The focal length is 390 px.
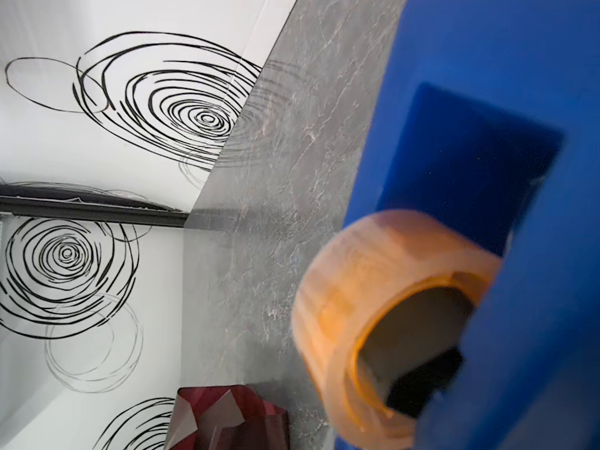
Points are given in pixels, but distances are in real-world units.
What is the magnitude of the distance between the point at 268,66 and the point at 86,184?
0.66 meters

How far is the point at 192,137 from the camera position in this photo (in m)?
0.64

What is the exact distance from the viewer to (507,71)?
0.05 m

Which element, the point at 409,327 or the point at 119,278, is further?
the point at 119,278

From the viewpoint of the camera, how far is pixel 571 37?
4.5 centimetres

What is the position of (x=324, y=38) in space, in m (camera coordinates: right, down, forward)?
(0.017, -0.115, 0.271)

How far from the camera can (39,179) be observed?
837mm

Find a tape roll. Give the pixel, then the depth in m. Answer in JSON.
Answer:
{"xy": [369, 311], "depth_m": 0.063}

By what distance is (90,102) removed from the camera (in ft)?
1.85

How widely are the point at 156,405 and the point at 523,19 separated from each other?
0.98 m

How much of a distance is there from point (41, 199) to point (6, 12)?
540 mm

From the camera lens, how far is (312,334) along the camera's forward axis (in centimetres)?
7.1

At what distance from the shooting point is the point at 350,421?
0.221ft

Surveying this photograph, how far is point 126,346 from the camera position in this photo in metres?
0.88

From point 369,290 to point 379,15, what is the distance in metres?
0.18

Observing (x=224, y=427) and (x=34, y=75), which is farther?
(x=34, y=75)

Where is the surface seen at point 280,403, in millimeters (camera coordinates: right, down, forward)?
(-15, 133, 296)

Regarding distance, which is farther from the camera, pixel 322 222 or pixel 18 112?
pixel 18 112
